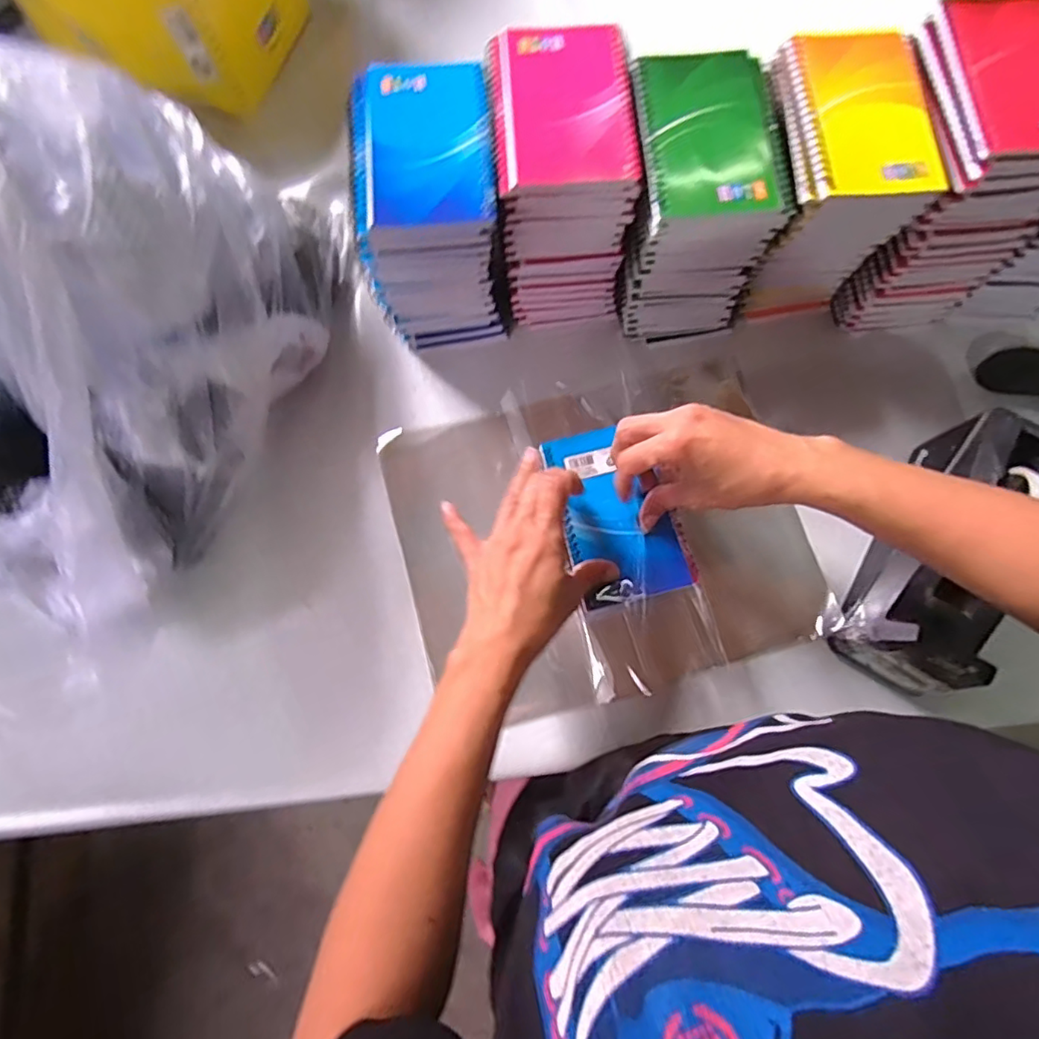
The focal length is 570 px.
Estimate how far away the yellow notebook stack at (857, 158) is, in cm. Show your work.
Opposite edges: (850, 34), (821, 308)
Real size ≈ 21.8 cm
Size in pixels = √((850 - 821)² + (308 - 34)²) = 276 px
Distance = focal length × real size / size in pixels = 570 × 21.8 / 276 = 45.0 cm
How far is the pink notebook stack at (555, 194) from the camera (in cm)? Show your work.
Opposite edges: (557, 27), (581, 321)
Real size ≈ 23.3 cm
Size in pixels = √((581 - 557)² + (321 - 27)²) = 295 px
Distance = focal length × real size / size in pixels = 570 × 23.3 / 295 = 45.0 cm
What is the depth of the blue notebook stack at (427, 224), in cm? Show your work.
Opposite edges: (412, 63), (436, 348)
Real size ≈ 22.5 cm
Size in pixels = √((436 - 412)² + (348 - 63)²) = 286 px
Distance = focal length × real size / size in pixels = 570 × 22.5 / 286 = 44.8 cm
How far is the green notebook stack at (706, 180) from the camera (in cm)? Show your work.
Opposite edges: (717, 52), (700, 334)
Real size ≈ 22.2 cm
Size in pixels = √((717 - 700)² + (334 - 52)²) = 283 px
Distance = focal length × real size / size in pixels = 570 × 22.2 / 283 = 44.7 cm
